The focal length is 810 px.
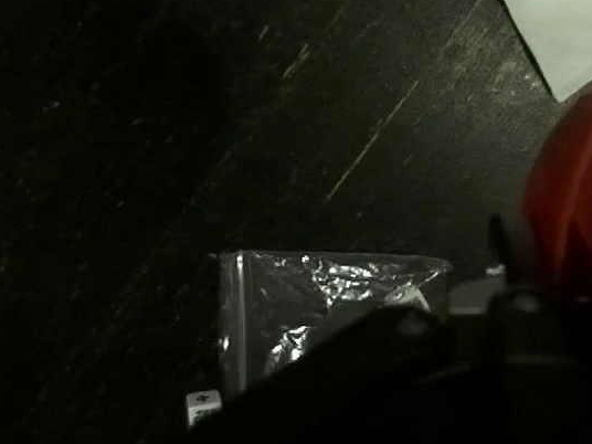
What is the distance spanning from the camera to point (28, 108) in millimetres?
366

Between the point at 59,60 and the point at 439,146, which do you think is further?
the point at 439,146

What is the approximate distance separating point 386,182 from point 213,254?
0.301 ft

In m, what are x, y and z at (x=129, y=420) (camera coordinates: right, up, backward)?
(-0.079, -0.095, -0.408)

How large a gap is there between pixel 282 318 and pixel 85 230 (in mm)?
101

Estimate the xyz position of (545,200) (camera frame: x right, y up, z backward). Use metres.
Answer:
(0.048, 0.004, -0.152)

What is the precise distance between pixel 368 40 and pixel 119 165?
5.13 inches

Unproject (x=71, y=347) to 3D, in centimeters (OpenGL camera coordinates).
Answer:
(-10.3, -5.8, -39.5)

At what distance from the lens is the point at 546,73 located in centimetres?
40.9

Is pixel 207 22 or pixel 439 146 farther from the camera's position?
pixel 439 146

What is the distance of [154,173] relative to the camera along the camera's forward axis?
15.10 inches

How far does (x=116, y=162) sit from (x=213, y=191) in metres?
0.05

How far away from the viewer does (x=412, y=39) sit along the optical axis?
0.39m

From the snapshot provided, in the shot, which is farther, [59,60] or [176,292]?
[176,292]

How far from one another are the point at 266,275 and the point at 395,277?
0.07 m

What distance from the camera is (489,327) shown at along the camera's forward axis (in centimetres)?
12.1

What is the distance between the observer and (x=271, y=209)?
1.306 ft

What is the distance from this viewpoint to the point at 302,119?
0.39 m

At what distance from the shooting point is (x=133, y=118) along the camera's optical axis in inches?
14.78

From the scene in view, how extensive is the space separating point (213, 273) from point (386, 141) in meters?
0.11

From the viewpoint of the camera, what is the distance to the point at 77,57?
0.36 m
